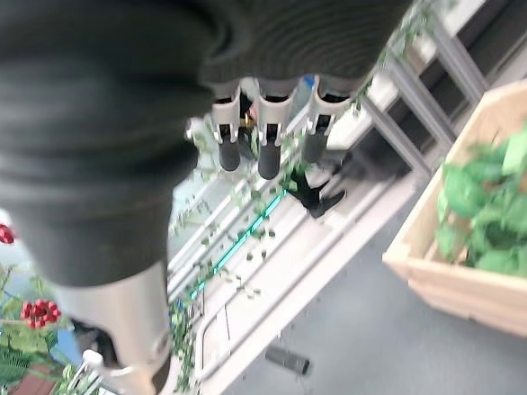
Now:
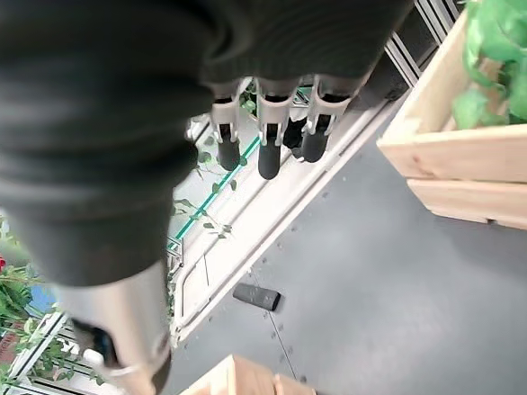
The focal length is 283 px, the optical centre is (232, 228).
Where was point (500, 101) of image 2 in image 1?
[470, 236]
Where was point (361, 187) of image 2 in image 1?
[375, 270]
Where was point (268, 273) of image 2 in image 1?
[297, 339]
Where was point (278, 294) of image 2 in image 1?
[307, 360]
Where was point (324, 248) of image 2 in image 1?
[346, 321]
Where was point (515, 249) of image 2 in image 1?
[492, 341]
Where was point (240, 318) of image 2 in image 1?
[272, 379]
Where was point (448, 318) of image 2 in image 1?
[445, 393]
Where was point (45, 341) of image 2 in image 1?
[89, 389]
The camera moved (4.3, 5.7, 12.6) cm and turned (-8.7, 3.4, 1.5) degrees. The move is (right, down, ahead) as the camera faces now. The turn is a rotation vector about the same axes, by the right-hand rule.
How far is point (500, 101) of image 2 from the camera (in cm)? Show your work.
Same point in image 1: (470, 236)
Lens distortion: small
Without the rotation = (470, 236) rotated by (8.7, -3.4, -1.5) degrees = (444, 188)
Shift in y = 188 - 101 = 87 px
Pixels from centre = 188 - 228 = -40 px
Depth = (focal length · move down - pixels from centre · move ahead) / shift = (283 · 5.7 - (-40) · 12.6) / 87 = (1613.1 - (-504)) / 87 = 2117.1 / 87 = 24.3 cm
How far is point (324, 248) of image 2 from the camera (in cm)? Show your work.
Same point in image 1: (346, 321)
Lens distortion: small
Without the rotation = (346, 321) rotated by (8.7, -3.4, -1.5) degrees = (325, 271)
Shift in y = 271 - 248 = 23 px
Pixels from centre = 271 - 228 = 43 px
Depth = (focal length · move down - pixels from centre · move ahead) / shift = (283 · 5.7 - 43 · 12.6) / 23 = (1613.1 - 541.8) / 23 = 1071.3 / 23 = 46.6 cm
